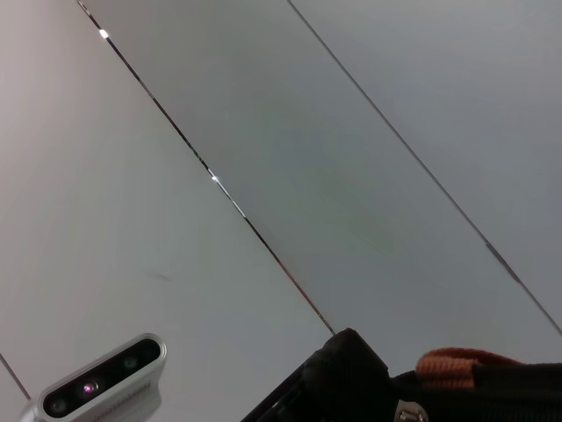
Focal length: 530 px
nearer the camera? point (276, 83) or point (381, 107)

The closer one is point (381, 107).

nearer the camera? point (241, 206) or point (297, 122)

The closer one is point (297, 122).

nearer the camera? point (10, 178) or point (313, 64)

The closer one is point (313, 64).

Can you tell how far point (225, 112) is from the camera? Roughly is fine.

75 cm or so.

